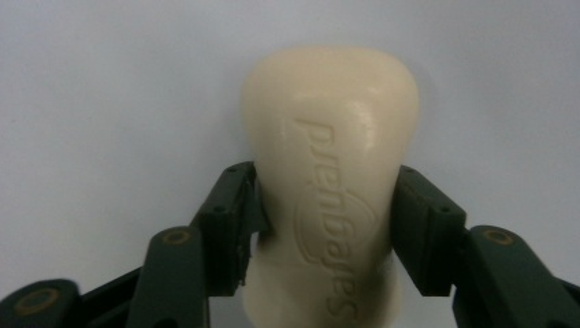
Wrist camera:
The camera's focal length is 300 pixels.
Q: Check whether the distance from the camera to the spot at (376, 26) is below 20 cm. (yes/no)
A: Yes
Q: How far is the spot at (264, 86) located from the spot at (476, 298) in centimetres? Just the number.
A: 6.9
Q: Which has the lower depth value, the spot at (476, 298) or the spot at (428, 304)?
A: spot at (476, 298)
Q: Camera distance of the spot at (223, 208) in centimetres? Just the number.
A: 7.1
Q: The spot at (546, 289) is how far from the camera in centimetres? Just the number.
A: 5.3
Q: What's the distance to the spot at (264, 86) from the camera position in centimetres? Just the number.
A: 7.9
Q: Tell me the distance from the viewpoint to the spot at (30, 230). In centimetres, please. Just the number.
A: 12.1
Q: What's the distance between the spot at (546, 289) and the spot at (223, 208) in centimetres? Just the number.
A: 6.5
